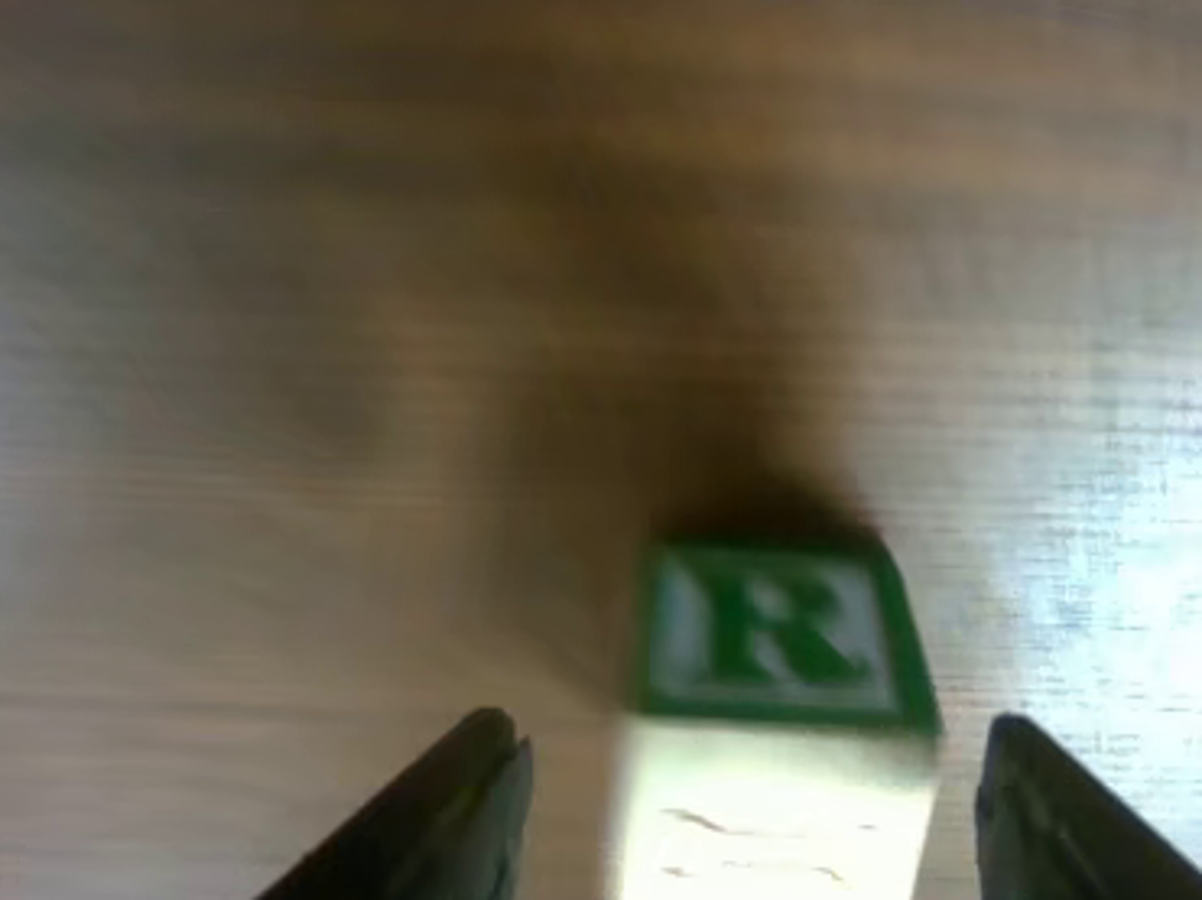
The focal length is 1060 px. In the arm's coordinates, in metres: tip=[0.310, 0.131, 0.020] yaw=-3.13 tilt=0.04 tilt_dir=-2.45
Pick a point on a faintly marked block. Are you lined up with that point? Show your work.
Faintly marked block: at (771, 810)
Going straight down, the gripper lands at: (742, 766)
Error right in the picture ≈ 0.002 m
Error up in the picture ≈ -0.005 m
Picture right, in the arm's axes = (cos(yaw), sin(yaw)) = (cos(-3.13), sin(-3.13)) = (-1.000, -0.012)
Picture up, in the arm's axes = (-sin(yaw), cos(yaw)) = (0.012, -1.000)
Move = error right * picture right + error up * picture up = 0.002 * (-1.000, -0.012) + (-0.005) * (0.012, -1.000) = (-0.002, 0.005) m
New position = tip + move = (0.310, 0.131) + (-0.002, 0.005) = (0.308, 0.136) m
Length of the move = sqrt((-0.002)^2 + 0.005^2) = 0.005 m
Lined up (within 0.02 m)? 0.005 < 0.02, so yes
